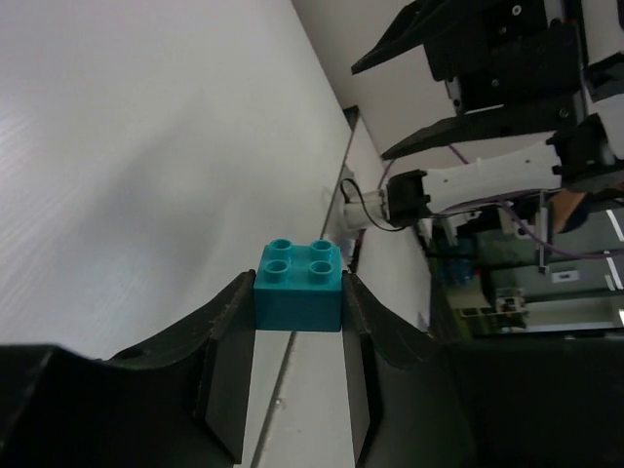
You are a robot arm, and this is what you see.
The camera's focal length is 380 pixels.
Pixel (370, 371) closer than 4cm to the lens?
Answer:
No.
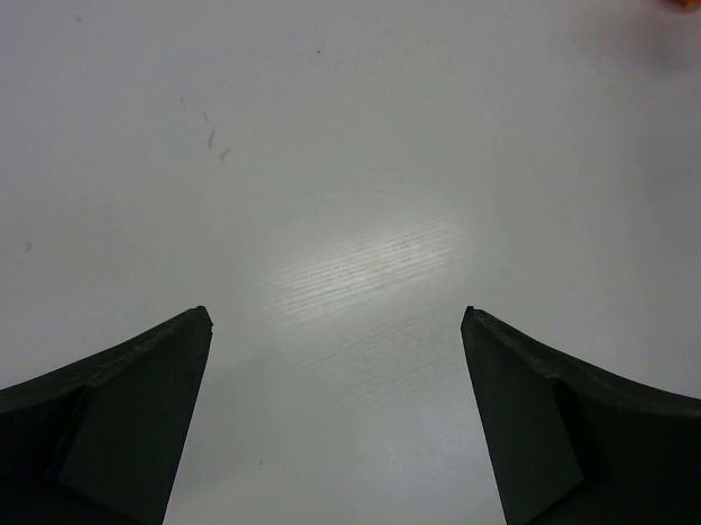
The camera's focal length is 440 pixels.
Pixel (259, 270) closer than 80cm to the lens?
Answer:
Yes.
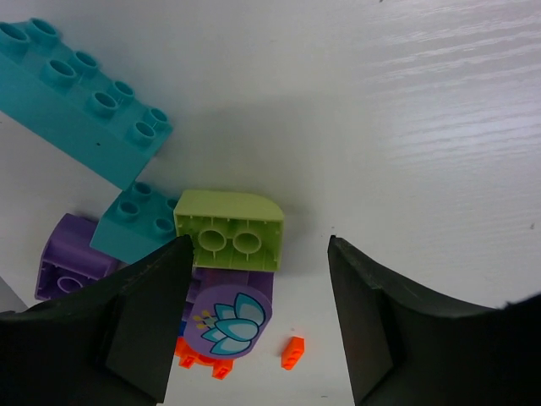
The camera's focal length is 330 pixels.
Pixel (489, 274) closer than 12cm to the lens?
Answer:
No.
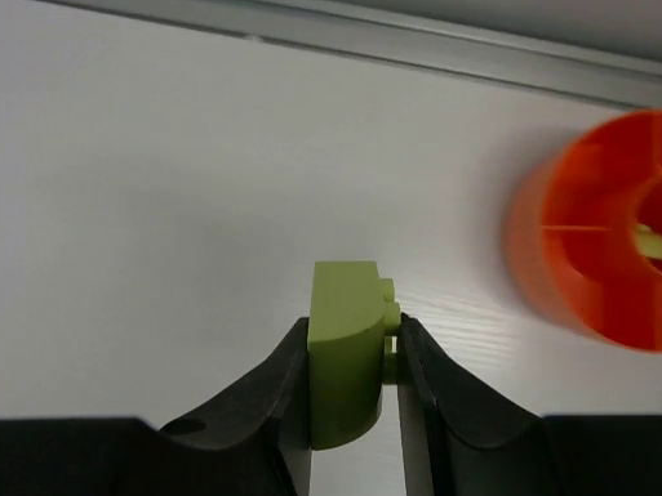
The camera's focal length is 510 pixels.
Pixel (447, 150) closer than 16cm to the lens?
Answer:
No.
